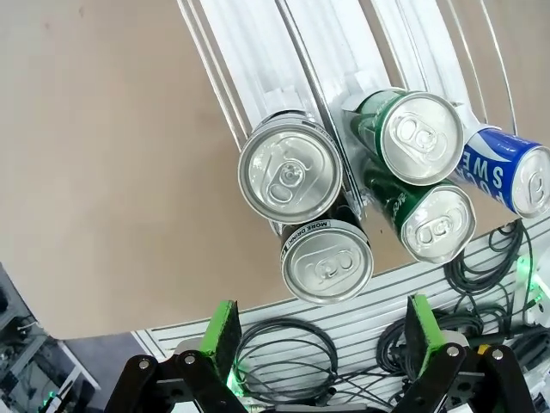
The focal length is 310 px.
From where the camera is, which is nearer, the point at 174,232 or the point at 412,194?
the point at 412,194

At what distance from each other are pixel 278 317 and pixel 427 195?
454 mm

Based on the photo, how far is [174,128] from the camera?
0.297 meters

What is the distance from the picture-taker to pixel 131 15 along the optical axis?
0.254m

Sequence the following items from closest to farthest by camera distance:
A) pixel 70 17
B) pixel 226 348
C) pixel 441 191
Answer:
pixel 226 348, pixel 441 191, pixel 70 17

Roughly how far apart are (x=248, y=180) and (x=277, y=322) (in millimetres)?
450

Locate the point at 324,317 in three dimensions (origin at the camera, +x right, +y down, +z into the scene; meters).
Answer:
(0.093, 0.199, 0.553)

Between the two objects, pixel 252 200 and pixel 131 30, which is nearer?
pixel 252 200

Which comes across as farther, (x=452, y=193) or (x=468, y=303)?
(x=468, y=303)

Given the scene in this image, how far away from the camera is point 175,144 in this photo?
0.303 m

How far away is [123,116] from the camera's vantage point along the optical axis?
294 mm

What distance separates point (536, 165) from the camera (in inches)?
5.91

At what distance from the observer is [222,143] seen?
0.300 metres

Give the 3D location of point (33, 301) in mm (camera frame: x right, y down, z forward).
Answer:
(-424, 160, 413)

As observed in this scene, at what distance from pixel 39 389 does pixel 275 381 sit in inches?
105.73

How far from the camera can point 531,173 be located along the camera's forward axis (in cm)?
15.2

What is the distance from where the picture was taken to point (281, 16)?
0.246m

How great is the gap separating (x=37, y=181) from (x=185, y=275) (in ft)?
0.787

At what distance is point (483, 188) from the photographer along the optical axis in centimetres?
20.0

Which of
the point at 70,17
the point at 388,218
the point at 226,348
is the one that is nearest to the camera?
the point at 226,348

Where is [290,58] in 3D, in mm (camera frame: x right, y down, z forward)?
(15, -138, 260)

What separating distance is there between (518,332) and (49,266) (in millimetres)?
924

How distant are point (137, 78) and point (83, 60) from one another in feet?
0.253
